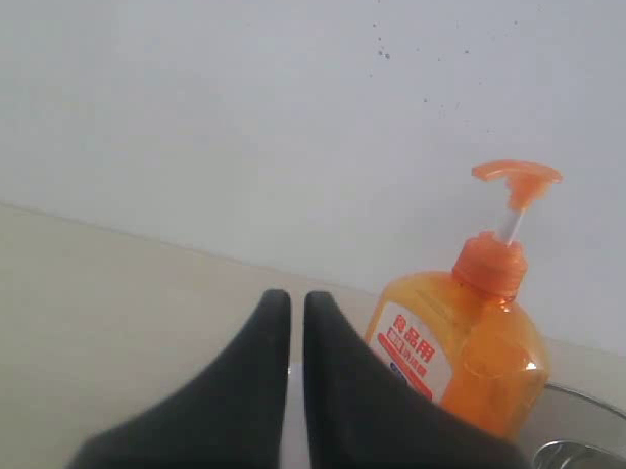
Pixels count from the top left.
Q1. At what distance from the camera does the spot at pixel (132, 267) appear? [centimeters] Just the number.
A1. 64.6

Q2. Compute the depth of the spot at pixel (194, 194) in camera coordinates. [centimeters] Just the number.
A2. 67.5

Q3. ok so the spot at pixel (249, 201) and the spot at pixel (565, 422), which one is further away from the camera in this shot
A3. spot at pixel (249, 201)

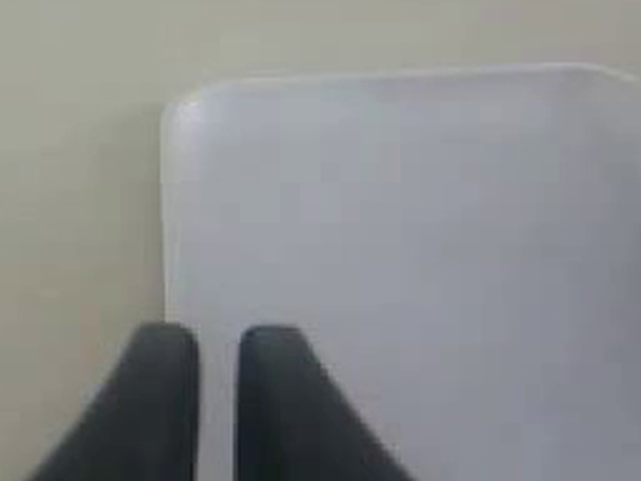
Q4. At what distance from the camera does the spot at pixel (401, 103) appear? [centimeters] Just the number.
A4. 50.9

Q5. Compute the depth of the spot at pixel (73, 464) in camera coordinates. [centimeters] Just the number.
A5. 8.8

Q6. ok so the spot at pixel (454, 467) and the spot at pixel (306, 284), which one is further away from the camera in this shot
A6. spot at pixel (306, 284)

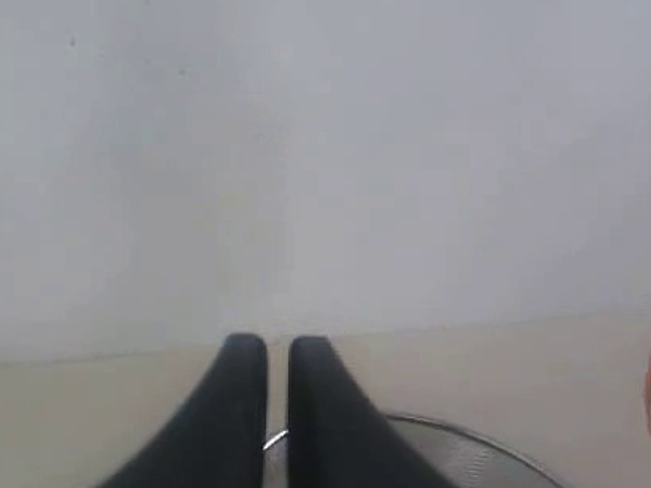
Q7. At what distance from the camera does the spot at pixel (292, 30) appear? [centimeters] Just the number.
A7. 64.2

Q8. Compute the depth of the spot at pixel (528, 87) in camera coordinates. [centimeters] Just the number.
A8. 75.4

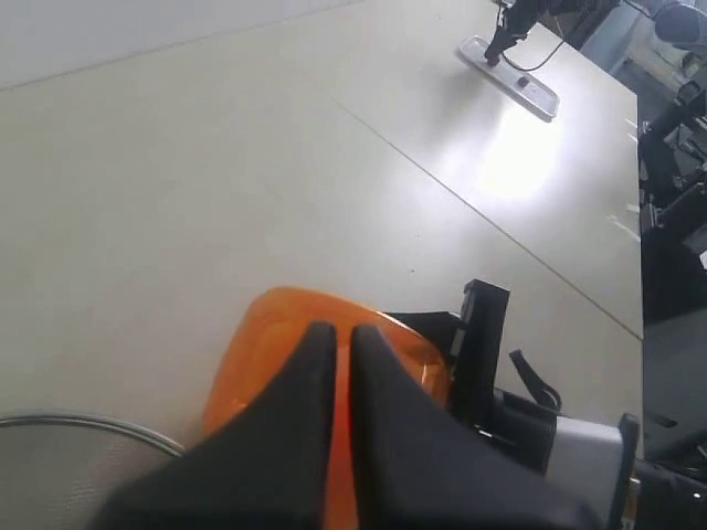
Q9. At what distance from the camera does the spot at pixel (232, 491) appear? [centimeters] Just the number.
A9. 5.5

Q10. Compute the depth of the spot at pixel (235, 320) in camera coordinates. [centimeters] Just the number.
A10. 40.3

